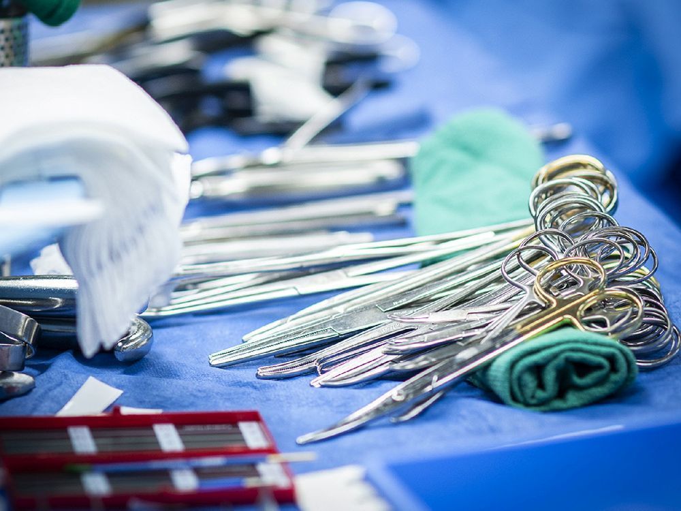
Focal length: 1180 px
Checking: how far is the surgical instrument near (498, 345) from the folded green cloth near (496, 195)? Reply in plain English.
Straight-line distance, the surgical instrument near (498, 345) to the folded green cloth near (496, 195): 6.2 inches.
Camera distance of the point at (375, 129)? Reply in plain English.
The depth of the point at (375, 129) is 31.6 inches.
Need depth of the folded green cloth near (496, 195) from the camera. Reply in plain English.
From where the picture was taken, the folded green cloth near (496, 195) is about 24.6 inches away.
Seen from the camera, which is farther off, the point at (274, 104) or the surgical instrument near (498, 345)? Reply in plain English.
Between the point at (274, 104) and the surgical instrument near (498, 345), the more distant from the lens is the point at (274, 104).
What distance separates the point at (562, 360) from the camera? Reply in plain English.
The range from the camera to the point at (562, 360) is 18.7 inches.
The point at (274, 104) to the scissors ring handle near (569, 270), how far? Reply in plain English.
The segment joining the point at (274, 104) and the scissors ring handle near (569, 270) has a length of 14.1 inches.
Quick sanity check: the scissors ring handle near (569, 270) more than 10 inches out from the camera? (yes/no)
yes
9 inches — is the point at (359, 329) closer than that to the camera? (yes/no)
no
